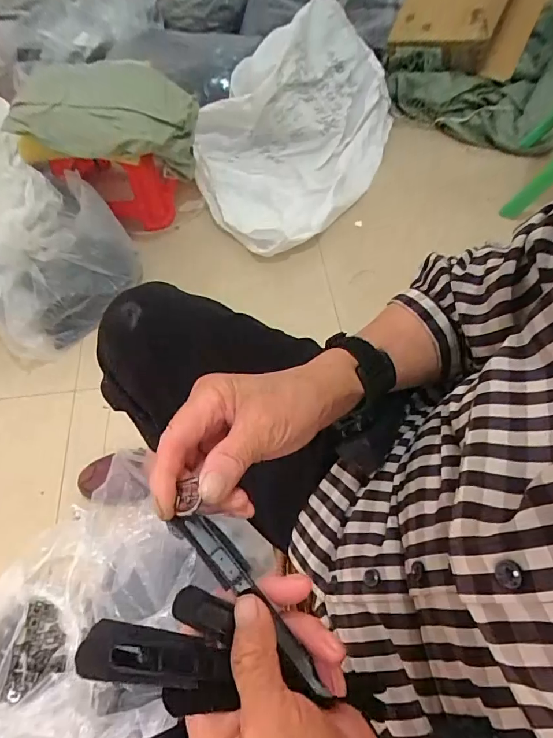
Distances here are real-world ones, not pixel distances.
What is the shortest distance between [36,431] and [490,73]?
5.403 ft

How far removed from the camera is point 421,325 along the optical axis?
35.3 cm

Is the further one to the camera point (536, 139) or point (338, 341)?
point (536, 139)

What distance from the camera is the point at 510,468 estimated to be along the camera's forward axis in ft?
0.73

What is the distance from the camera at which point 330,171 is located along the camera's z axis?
4.362ft

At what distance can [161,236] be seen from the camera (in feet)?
3.90

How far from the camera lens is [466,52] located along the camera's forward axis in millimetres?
1344

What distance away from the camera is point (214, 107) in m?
1.20

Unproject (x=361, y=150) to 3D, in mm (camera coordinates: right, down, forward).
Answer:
(262, -677, 1365)

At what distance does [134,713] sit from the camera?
535 millimetres

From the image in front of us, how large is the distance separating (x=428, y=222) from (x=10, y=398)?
117.9cm

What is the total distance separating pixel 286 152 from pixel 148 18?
906 mm

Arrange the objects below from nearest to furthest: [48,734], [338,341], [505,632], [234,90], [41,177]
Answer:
[505,632] → [338,341] → [48,734] → [41,177] → [234,90]

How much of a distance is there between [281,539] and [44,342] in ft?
2.57

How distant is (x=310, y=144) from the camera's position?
4.374 feet

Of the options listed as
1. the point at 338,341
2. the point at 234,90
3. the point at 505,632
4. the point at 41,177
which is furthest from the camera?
the point at 234,90

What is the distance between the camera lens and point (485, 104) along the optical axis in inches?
52.84

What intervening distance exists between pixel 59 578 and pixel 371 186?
4.125 ft

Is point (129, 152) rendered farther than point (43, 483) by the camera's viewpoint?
Yes

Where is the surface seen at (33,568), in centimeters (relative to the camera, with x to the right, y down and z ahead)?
(-41.0, 33.6, 70.3)

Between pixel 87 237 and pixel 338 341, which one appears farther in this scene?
pixel 87 237

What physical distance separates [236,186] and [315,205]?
0.23 metres

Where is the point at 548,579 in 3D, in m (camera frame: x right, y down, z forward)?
(0.116, 0.090, 0.186)
